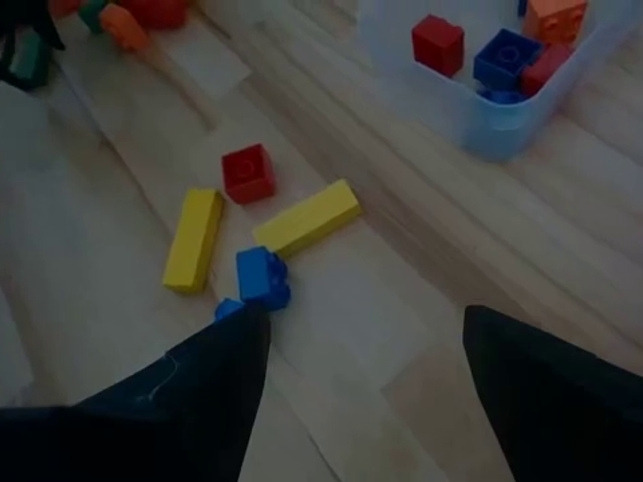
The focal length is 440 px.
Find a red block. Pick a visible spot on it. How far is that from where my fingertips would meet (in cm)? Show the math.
Where the fingertips would meet: at (374, 316), depth ≈ 10.9 cm
Red block: at (248, 169), depth ≈ 30.9 cm
Forward = object depth − fingertip depth = 30.9 − 10.9 = 20.0 cm
Right of the fingertips ≈ -7.0 cm
Down from the fingertips ≈ -7.1 cm
Distance = √(forward² + right² + down²) = √(20.0² + (-7.0)² + (-7.1)²) = 22.3 cm
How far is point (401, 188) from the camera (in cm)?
29.5
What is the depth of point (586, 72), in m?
0.282
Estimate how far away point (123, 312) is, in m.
0.311
